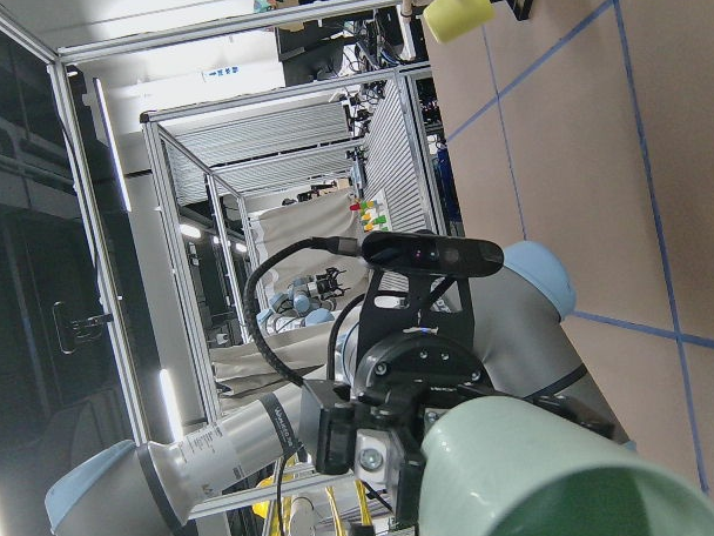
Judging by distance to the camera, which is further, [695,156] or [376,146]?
[376,146]

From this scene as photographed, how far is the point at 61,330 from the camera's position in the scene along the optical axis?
1307 mm

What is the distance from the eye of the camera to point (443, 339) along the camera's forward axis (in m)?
0.33

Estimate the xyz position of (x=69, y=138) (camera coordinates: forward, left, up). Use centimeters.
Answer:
(135.4, 71.7, 32.4)

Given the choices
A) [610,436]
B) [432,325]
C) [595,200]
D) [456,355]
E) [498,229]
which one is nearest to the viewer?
[610,436]

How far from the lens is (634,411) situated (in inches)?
30.73

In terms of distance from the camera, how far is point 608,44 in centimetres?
65.0

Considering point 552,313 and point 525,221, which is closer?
point 552,313

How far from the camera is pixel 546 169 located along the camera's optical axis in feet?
2.91

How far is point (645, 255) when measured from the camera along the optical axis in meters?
0.68

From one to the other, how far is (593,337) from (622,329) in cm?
9.6

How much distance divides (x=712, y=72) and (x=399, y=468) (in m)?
0.50

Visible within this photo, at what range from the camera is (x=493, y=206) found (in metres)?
1.18

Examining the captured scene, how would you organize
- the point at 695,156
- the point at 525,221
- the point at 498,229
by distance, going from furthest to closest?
1. the point at 498,229
2. the point at 525,221
3. the point at 695,156

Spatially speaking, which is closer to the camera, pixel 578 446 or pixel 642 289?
pixel 578 446

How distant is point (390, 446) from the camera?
0.768 ft

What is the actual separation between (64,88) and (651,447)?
4.771 ft

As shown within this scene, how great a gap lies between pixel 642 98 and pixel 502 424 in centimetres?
55.2

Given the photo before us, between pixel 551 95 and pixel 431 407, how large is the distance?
687mm

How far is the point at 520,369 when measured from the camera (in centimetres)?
44.9

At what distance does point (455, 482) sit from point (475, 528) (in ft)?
0.07

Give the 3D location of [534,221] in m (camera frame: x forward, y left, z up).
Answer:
(0.983, -0.322, 0.084)

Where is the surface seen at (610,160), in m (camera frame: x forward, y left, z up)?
(0.703, -0.327, 0.139)
